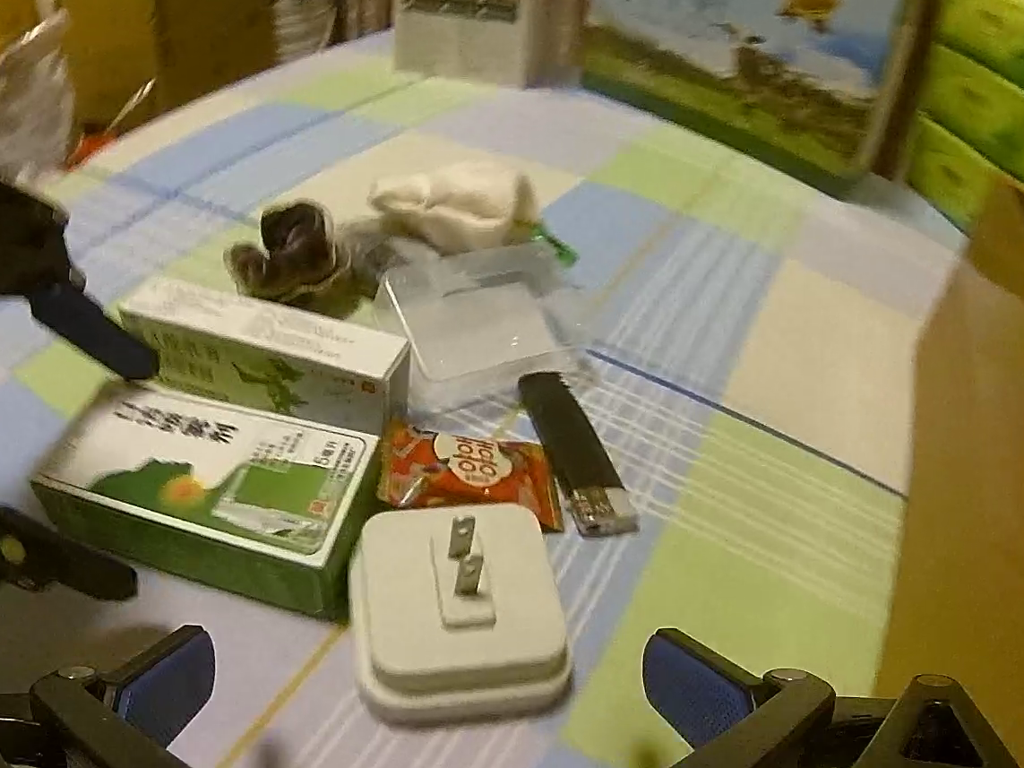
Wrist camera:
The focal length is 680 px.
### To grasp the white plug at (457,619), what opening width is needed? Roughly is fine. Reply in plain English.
Around 0.06 meters, I'd say.

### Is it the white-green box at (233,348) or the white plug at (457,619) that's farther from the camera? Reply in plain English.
I think the white-green box.

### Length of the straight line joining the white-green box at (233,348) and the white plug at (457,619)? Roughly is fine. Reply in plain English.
It comes to 0.14 meters.

